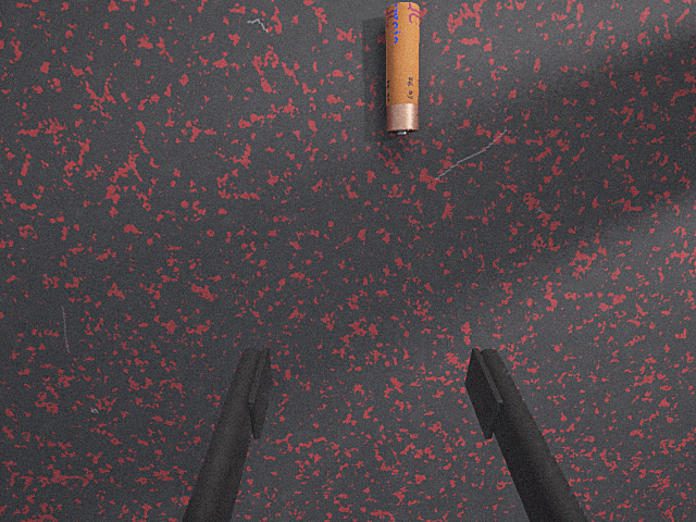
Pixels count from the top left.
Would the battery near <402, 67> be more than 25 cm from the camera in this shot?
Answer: nope
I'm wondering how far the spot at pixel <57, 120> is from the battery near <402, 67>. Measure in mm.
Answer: Looks like 156 mm.
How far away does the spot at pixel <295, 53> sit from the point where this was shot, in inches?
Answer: That's 6.5 in.
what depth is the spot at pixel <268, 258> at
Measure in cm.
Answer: Depth: 18.5 cm.
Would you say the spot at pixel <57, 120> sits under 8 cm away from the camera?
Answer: nope
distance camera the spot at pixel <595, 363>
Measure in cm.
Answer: 20.9 cm or so.
